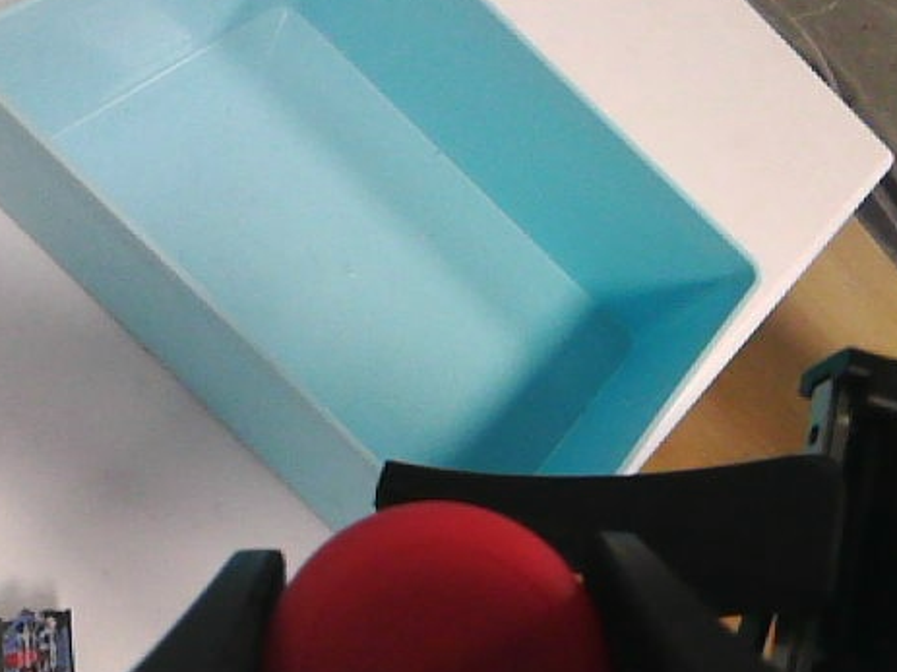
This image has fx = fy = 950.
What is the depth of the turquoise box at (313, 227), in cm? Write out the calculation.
True size ≈ 24.4 cm
Opposite edges: (175, 370), (509, 25)
Size in the image = √((509 - 175)² + (370 - 25)²) = 480 px
Distance = focal length · true size / size in the image = 950 · 24.4 / 480 = 48.3 cm
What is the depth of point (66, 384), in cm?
42.7
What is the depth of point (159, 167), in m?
0.48
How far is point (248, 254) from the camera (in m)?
0.49
